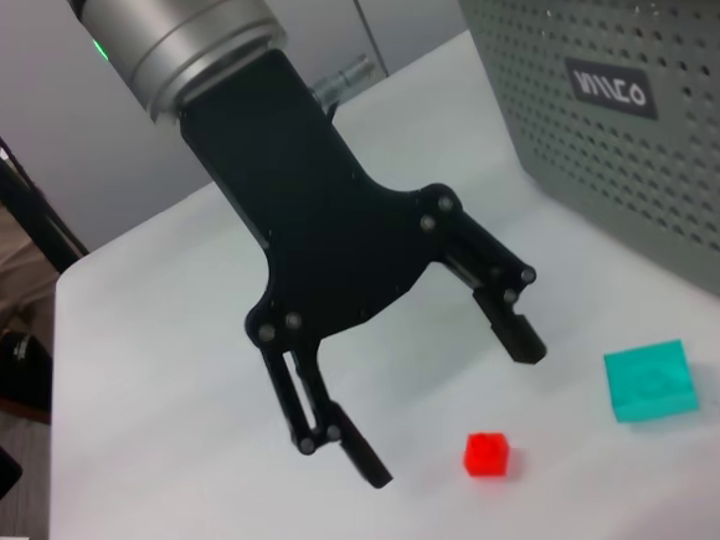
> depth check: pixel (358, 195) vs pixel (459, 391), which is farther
pixel (459, 391)
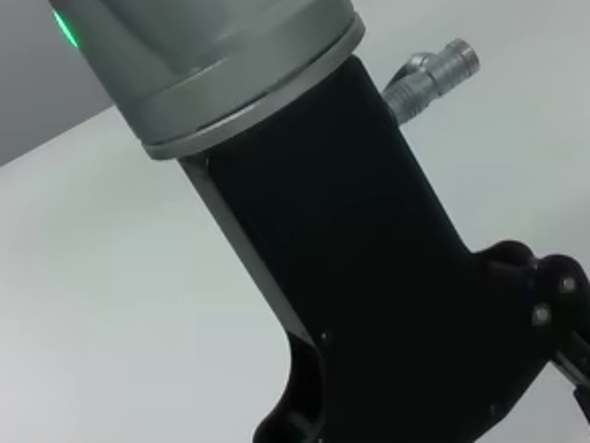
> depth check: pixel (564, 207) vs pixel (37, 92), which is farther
pixel (37, 92)
